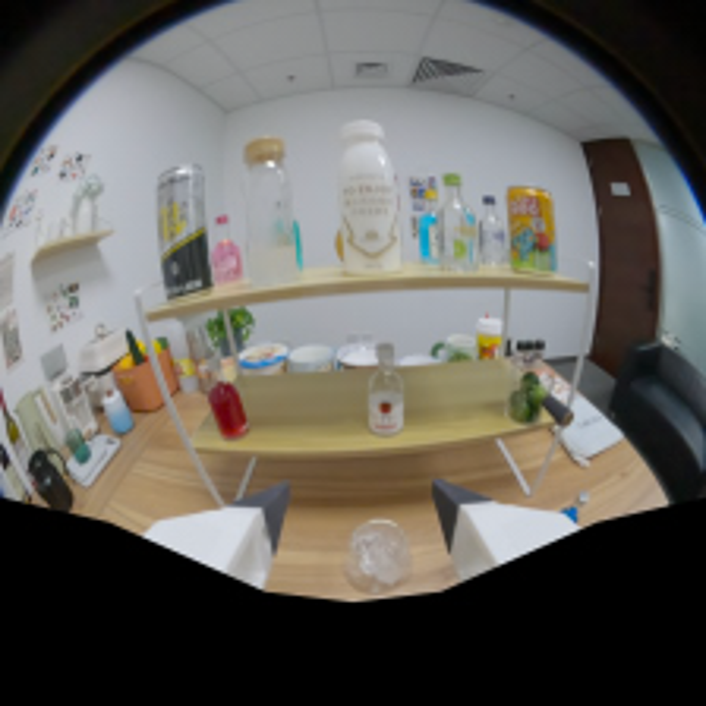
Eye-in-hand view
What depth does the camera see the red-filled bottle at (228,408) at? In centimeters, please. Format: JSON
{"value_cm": 28.4}
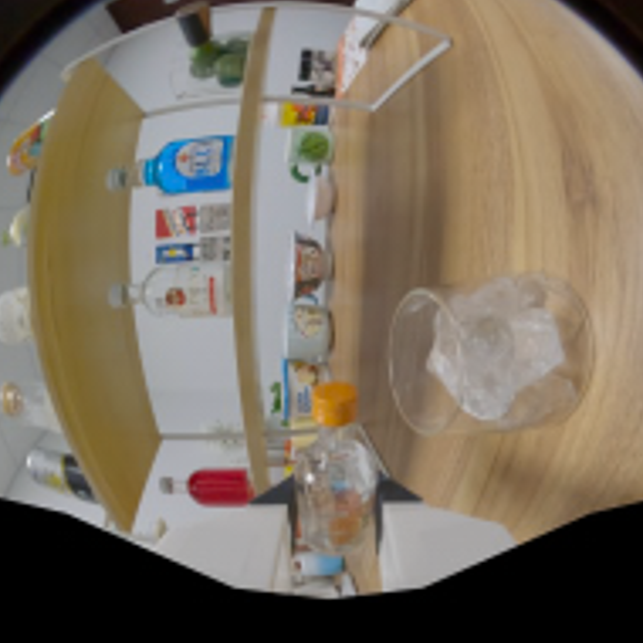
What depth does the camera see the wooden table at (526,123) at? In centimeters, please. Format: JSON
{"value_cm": 10.8}
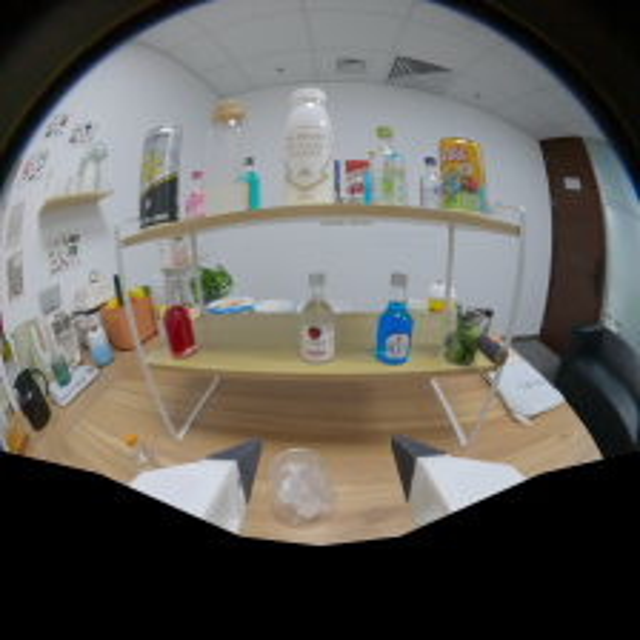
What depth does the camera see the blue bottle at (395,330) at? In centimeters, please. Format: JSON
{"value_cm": 25.8}
